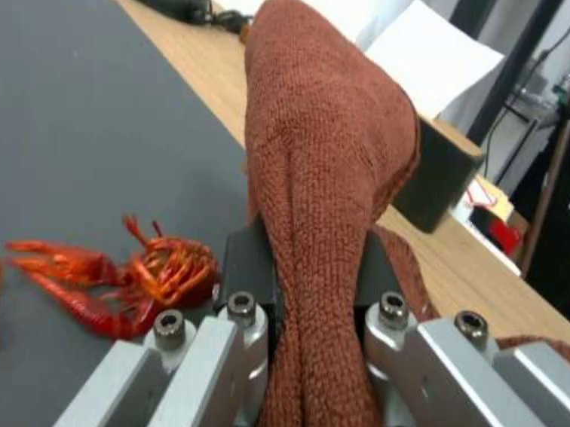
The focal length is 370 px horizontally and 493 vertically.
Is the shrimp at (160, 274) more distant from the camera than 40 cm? Nope
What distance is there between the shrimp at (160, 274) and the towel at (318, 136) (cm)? 10.4
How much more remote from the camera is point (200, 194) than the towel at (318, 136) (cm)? 16.7
